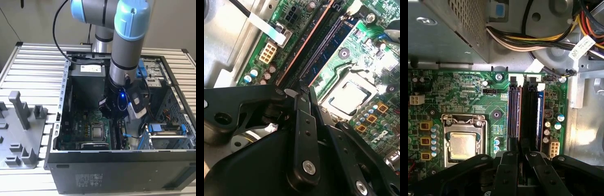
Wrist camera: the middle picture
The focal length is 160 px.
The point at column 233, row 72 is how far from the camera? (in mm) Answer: 181
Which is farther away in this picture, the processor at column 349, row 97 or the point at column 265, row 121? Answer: processor at column 349, row 97
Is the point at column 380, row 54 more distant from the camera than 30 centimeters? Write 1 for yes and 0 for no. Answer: 0
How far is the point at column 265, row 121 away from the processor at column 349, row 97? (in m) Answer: 0.118
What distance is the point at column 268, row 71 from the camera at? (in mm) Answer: 163
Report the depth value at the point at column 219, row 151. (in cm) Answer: 6.5
